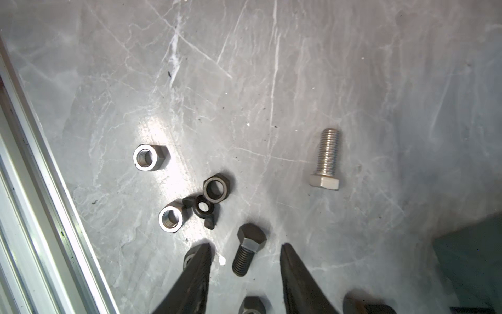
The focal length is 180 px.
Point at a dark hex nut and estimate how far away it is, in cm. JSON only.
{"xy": [251, 301], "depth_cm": 16.7}
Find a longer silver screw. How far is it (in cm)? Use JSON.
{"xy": [323, 179], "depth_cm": 14.6}
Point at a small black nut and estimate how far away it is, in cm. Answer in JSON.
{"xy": [211, 196], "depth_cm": 16.5}
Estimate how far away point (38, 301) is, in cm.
19.1
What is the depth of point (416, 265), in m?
0.162
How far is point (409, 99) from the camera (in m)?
0.163
